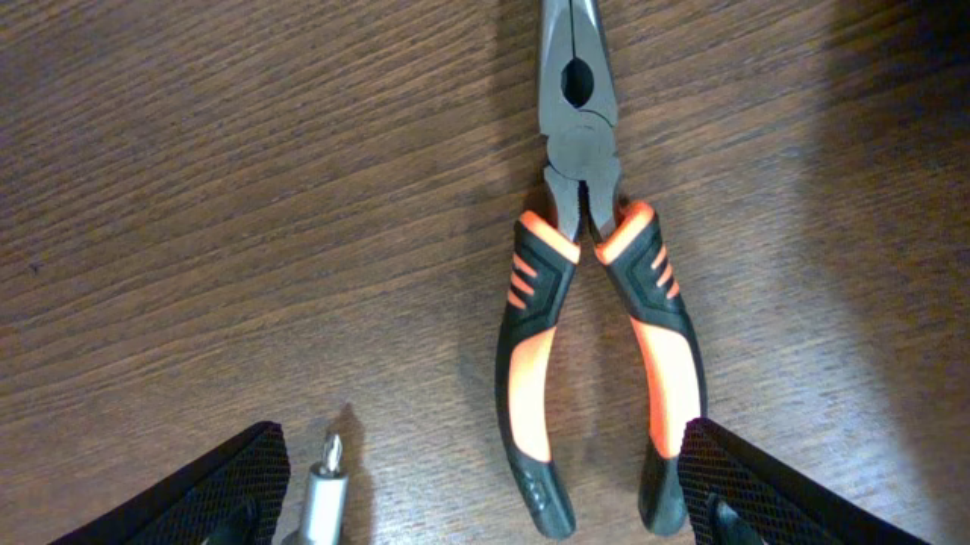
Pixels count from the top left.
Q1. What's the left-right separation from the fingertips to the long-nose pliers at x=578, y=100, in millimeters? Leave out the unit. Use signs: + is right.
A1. 23

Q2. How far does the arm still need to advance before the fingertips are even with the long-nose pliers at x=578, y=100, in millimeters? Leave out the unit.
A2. 54

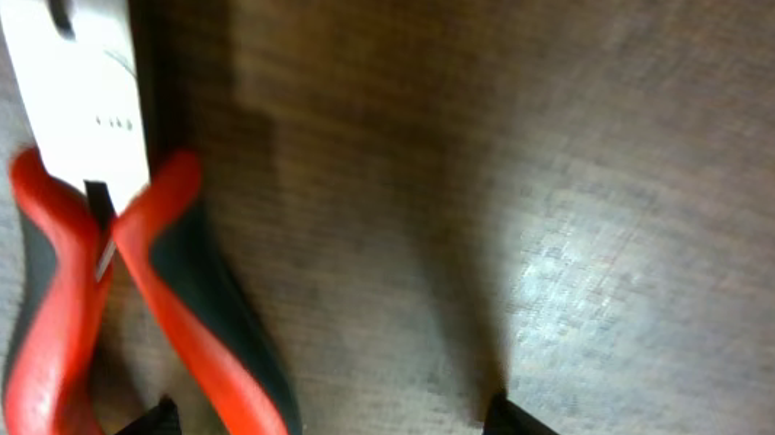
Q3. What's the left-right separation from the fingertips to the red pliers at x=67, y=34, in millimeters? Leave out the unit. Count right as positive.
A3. -24

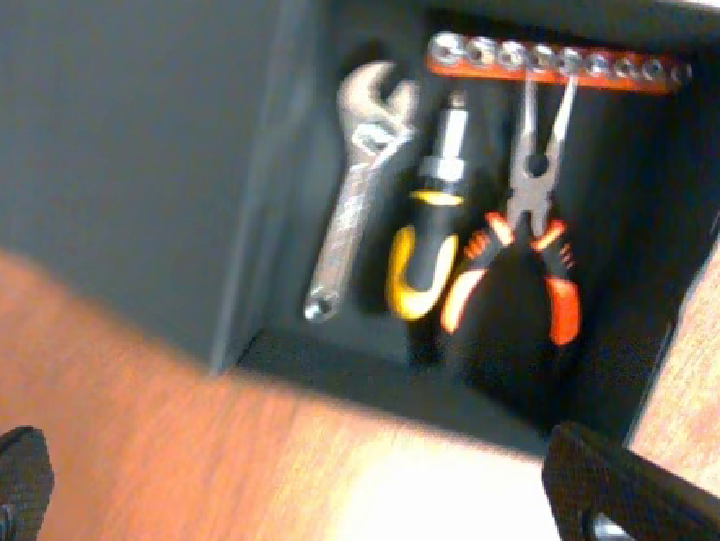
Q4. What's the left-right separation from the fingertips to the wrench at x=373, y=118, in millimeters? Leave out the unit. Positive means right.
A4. 40

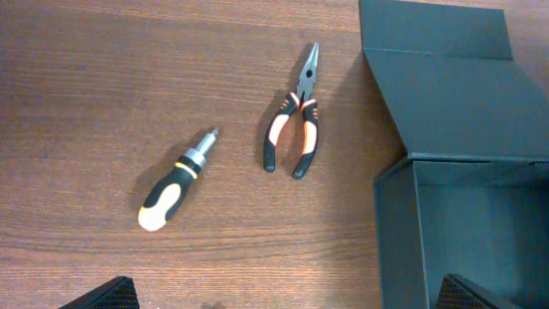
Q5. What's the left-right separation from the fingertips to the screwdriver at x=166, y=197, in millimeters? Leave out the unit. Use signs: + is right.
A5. -111

